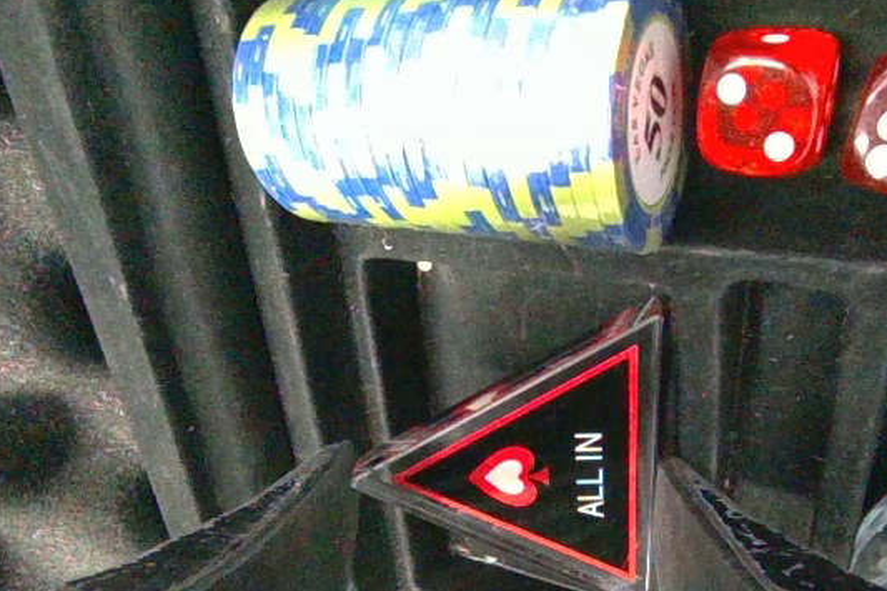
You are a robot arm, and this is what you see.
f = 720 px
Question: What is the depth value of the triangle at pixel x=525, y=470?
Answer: 142 mm

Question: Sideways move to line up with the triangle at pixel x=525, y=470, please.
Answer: right 3 mm

